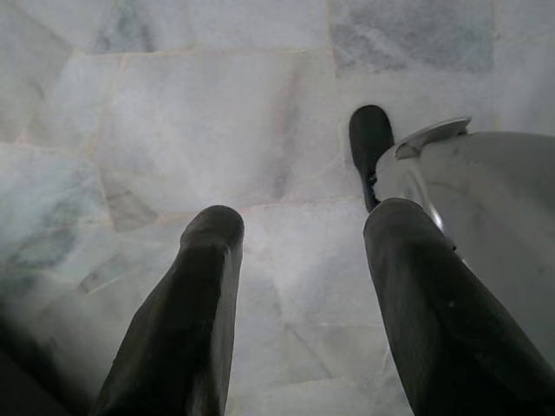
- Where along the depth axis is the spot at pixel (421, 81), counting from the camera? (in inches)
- Roughly 21.9 inches.
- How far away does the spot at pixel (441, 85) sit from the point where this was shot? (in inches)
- Maybe 21.8 inches.
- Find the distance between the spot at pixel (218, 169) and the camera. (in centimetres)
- Close to 61.6 centimetres.
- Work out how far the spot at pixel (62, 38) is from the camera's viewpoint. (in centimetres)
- Depth: 57.1 centimetres.
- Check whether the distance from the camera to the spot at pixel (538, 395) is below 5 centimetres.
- No.
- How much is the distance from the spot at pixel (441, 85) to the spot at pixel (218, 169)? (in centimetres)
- Looks like 39.8 centimetres.
